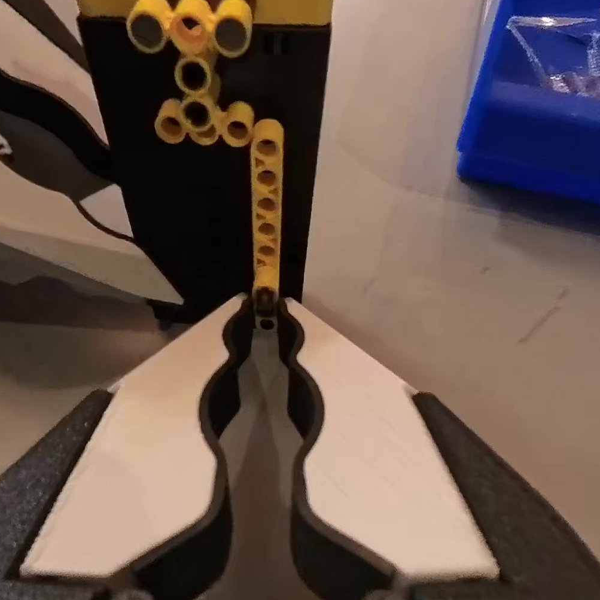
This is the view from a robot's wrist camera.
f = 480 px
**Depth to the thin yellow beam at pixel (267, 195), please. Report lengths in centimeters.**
The thin yellow beam at pixel (267, 195) sits about 12.7 cm away.

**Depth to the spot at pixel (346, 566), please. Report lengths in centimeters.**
The spot at pixel (346, 566) sits about 6.7 cm away.

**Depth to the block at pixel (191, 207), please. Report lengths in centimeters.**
The block at pixel (191, 207) sits about 14.2 cm away.

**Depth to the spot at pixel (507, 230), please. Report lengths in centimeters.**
The spot at pixel (507, 230) sits about 23.0 cm away.

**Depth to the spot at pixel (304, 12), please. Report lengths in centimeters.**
The spot at pixel (304, 12) sits about 10.4 cm away.

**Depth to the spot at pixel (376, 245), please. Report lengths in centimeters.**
The spot at pixel (376, 245) sits about 21.9 cm away.

